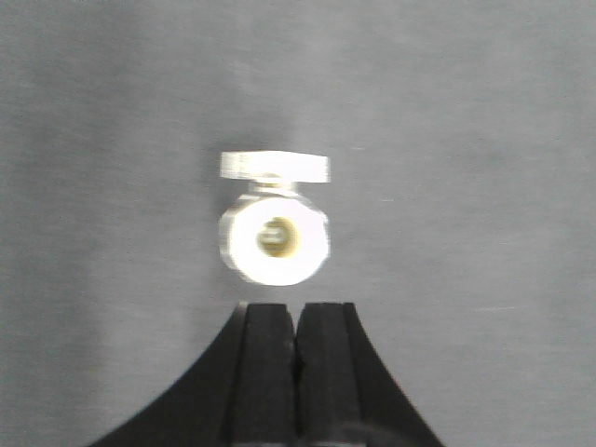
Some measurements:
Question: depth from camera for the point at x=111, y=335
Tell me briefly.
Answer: Somewhere near 10 inches.

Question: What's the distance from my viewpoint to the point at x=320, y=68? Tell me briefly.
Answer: 11 inches from the camera.

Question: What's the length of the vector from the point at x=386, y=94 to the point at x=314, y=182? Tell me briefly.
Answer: roughly 3 inches

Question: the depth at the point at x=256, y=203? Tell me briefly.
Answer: It's about 8 inches away.

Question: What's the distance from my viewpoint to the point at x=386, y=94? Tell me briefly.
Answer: 11 inches or so.

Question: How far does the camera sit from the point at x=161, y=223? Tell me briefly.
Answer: Looks like 11 inches.

